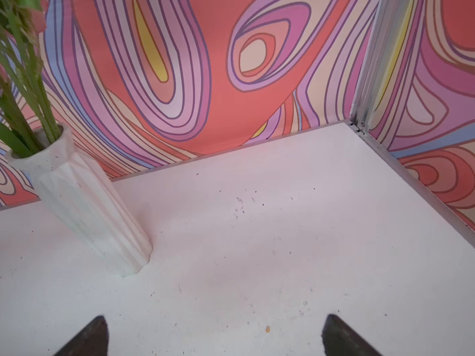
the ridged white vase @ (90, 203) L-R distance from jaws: left: 0.160 m
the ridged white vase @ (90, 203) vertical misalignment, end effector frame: down: 0.048 m
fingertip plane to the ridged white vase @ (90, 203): 0.194 m
